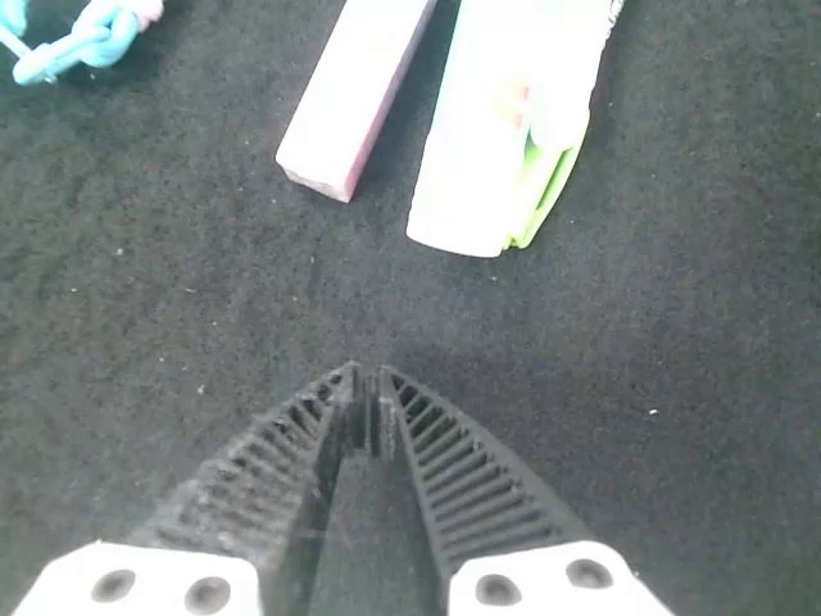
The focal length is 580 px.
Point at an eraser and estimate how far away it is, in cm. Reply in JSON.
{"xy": [353, 104], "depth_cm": 13.9}
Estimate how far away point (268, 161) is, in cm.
15.1
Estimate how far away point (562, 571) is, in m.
0.077
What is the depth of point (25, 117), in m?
0.154
